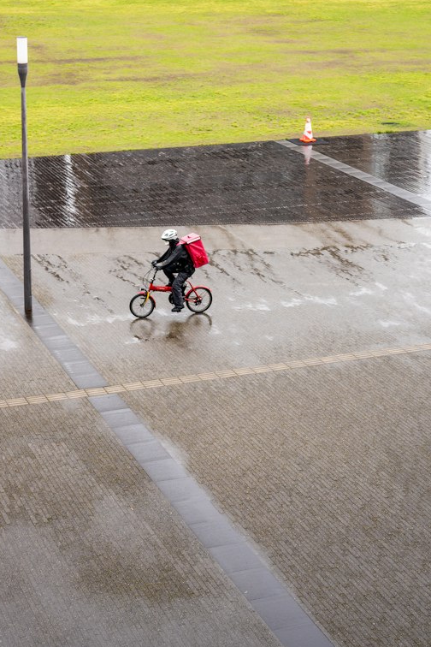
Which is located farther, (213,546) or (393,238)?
(393,238)

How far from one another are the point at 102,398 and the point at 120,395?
0.75 ft

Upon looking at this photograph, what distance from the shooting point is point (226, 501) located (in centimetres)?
1115

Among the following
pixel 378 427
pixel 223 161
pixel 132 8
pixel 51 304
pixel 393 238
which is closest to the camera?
pixel 378 427

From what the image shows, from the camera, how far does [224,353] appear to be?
14697 millimetres

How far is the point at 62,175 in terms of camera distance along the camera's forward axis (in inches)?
936

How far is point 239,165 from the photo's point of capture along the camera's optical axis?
2461 cm

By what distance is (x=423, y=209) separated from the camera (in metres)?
21.6

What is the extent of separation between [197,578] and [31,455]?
113 inches

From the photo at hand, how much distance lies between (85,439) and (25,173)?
449 cm

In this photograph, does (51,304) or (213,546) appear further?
(51,304)

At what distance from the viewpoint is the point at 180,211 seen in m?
21.1

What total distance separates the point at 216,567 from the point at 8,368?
505 cm

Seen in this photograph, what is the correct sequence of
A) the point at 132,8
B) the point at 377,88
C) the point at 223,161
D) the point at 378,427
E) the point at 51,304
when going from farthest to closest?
1. the point at 132,8
2. the point at 377,88
3. the point at 223,161
4. the point at 51,304
5. the point at 378,427

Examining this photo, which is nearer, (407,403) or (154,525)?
(154,525)

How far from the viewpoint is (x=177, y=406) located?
13.2 meters

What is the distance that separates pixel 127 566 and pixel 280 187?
14.0 meters

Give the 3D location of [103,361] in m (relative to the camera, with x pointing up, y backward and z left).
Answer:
(-0.50, -14.38, 1.47)

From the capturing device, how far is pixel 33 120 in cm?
2889

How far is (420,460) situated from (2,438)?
4.62 m

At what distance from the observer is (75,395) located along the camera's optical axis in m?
13.4

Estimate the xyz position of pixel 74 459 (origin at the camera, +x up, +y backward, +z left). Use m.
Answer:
(-1.46, -11.91, 1.53)

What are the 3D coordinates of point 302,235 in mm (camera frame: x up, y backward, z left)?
(1596, -19796, -1575)
